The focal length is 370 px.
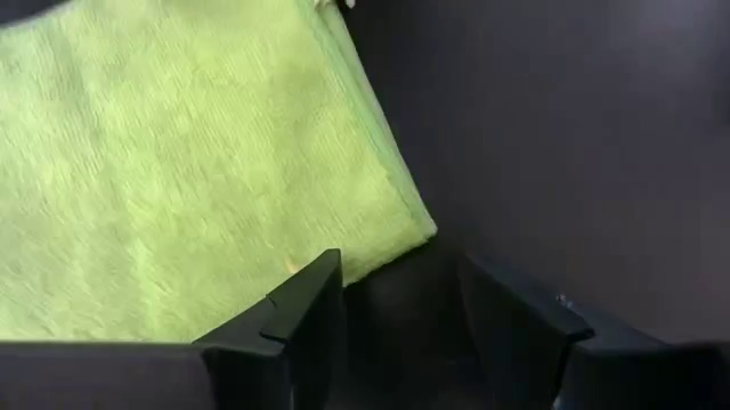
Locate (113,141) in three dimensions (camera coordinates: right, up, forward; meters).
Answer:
(-0.095, 0.025, 0.136)

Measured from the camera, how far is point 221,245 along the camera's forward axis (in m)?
0.128

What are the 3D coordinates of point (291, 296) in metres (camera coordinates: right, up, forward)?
(-0.015, -0.017, 0.072)

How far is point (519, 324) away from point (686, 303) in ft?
0.243

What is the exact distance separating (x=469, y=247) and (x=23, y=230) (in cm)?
16.0

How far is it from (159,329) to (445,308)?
96 millimetres

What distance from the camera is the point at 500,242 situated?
0.117 metres

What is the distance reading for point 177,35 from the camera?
0.458 ft

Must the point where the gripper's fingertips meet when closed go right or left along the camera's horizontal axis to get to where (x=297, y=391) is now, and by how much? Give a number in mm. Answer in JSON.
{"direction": "left", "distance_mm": 22}

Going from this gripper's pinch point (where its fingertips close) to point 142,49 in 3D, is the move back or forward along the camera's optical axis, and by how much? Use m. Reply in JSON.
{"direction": "forward", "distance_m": 0.031}

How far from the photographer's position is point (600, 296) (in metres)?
0.111

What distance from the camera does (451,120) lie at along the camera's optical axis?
12.7cm

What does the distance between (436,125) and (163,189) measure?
0.327 ft

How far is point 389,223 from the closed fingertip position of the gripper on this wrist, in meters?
0.019

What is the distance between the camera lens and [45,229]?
5.27 inches

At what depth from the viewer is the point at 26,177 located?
0.137m

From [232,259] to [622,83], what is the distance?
14.5 cm

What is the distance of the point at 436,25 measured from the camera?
134 millimetres

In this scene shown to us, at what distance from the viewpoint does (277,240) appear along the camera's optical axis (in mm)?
126

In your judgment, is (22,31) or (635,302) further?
(22,31)

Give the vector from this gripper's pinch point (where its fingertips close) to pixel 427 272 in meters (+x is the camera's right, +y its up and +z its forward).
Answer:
(0.009, -0.001, 0.008)

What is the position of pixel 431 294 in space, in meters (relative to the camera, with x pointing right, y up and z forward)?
(0.020, -0.027, 0.116)

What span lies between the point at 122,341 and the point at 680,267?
0.594ft
